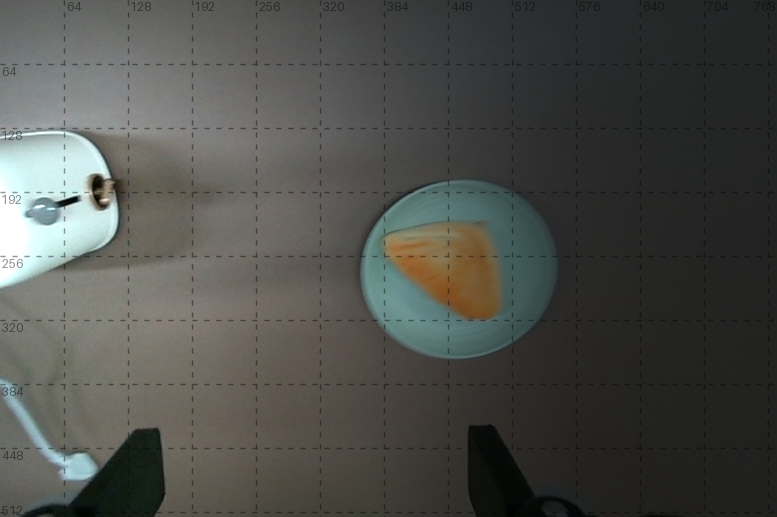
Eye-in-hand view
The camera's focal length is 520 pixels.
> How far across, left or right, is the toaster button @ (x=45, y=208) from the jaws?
257 mm to the left.
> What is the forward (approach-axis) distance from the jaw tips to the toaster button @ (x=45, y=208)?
295 mm.
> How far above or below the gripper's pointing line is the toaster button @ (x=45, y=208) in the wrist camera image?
47 mm up.
